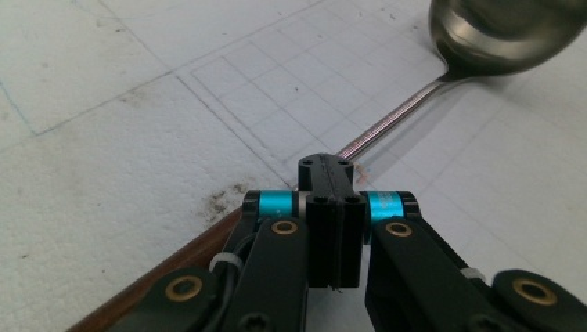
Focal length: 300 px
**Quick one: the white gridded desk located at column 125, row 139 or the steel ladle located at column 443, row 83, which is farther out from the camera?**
The steel ladle sits farther back.

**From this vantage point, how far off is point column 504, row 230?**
It's 11.5 centimeters away.

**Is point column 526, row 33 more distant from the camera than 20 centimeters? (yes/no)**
No.

